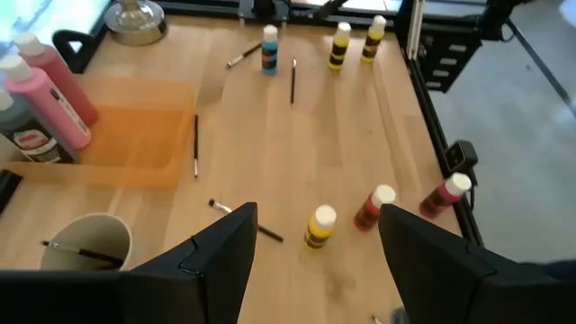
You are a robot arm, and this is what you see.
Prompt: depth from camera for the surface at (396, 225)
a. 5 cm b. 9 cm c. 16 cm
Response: b. 9 cm

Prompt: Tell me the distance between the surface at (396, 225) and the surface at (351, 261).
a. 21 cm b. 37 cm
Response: b. 37 cm

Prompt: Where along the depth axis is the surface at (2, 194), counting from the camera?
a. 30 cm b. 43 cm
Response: b. 43 cm

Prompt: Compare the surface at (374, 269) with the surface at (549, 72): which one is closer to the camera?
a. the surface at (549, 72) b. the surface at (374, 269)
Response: b. the surface at (374, 269)

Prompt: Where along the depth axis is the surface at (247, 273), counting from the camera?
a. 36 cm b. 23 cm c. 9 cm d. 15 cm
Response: c. 9 cm

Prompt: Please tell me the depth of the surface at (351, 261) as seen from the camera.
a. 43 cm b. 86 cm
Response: a. 43 cm

